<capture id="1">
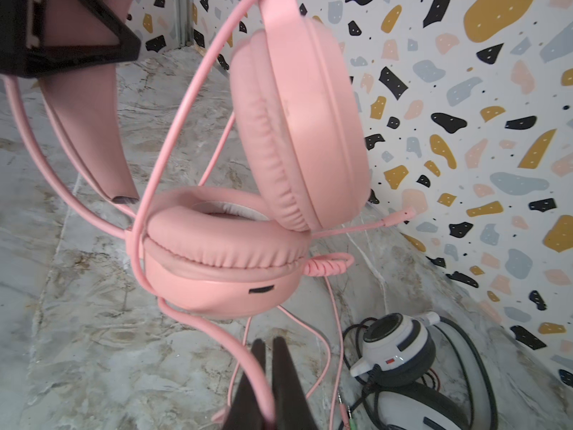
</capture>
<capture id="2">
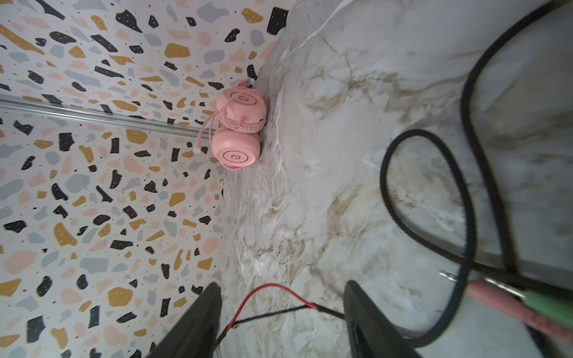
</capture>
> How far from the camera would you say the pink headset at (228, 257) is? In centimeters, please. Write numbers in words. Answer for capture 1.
thirteen centimetres
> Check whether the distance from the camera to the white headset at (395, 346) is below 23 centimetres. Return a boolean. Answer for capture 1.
false
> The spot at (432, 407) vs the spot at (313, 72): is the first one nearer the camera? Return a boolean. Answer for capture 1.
false
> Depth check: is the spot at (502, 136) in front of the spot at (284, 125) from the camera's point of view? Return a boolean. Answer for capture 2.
true
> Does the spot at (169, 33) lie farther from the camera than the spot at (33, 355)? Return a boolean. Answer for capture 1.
true
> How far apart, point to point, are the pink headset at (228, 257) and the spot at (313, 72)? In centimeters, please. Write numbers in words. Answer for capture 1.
nine centimetres
